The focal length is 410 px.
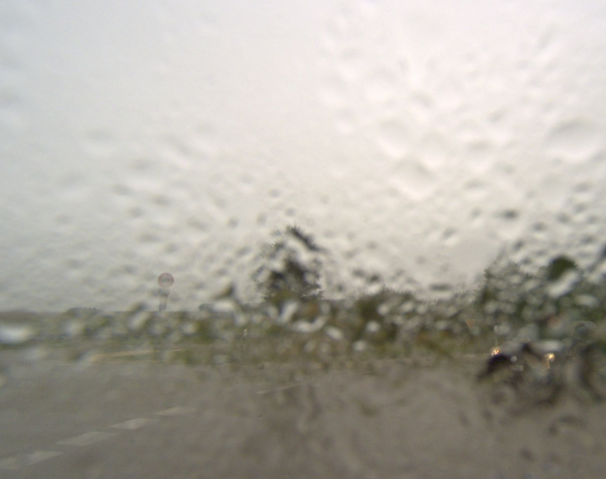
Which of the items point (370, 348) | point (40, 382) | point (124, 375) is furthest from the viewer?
point (370, 348)

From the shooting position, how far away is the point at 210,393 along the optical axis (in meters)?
9.07

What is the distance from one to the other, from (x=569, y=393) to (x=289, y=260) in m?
13.9

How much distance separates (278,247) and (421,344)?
27.0 feet

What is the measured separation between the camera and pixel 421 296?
29.8m

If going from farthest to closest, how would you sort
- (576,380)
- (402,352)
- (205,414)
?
(402,352)
(576,380)
(205,414)

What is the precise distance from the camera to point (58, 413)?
778 centimetres

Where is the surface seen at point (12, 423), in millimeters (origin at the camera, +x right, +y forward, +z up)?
(-4577, 7278, -3008)

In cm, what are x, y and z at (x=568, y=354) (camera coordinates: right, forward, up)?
(576, 771, -238)

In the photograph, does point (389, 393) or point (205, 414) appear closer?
point (205, 414)

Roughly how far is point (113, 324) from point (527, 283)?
2733 centimetres

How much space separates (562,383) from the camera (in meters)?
7.63

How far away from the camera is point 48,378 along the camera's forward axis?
12.9m

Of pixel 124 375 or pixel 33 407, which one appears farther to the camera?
pixel 124 375

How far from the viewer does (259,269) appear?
21372mm

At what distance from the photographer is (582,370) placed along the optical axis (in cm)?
793

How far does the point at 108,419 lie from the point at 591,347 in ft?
32.3

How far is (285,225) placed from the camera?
21.2 m

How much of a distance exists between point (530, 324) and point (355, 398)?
19.2 meters

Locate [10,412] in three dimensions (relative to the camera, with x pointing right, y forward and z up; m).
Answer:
(-5.19, 8.26, -3.21)

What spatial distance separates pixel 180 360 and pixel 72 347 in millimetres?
9684

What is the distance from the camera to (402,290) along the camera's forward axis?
24.1 metres

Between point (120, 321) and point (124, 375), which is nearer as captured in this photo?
point (124, 375)
